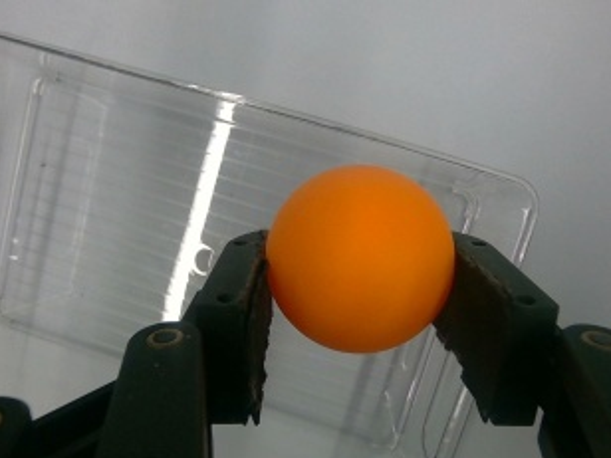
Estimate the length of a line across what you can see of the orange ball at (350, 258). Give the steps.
Real size: about 3.5 cm
Edge pixels: (268, 258), (453, 258)
Size in pixels = 453 - 268 = 185 px
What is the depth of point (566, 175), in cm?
22.1
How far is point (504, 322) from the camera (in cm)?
6.6
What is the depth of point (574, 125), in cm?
21.8
